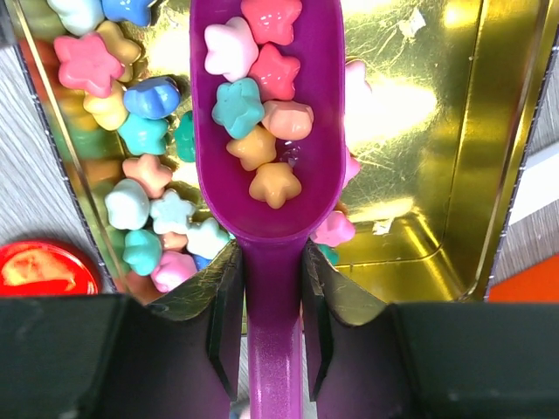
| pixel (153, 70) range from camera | 18 cm |
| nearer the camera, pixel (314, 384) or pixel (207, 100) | pixel (314, 384) |
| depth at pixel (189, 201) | 20 cm |
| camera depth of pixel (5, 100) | 17 cm |
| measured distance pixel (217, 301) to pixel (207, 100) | 9 cm |
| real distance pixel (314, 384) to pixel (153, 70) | 17 cm |
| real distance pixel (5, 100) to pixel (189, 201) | 10 cm |
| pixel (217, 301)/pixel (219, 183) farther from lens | pixel (219, 183) |
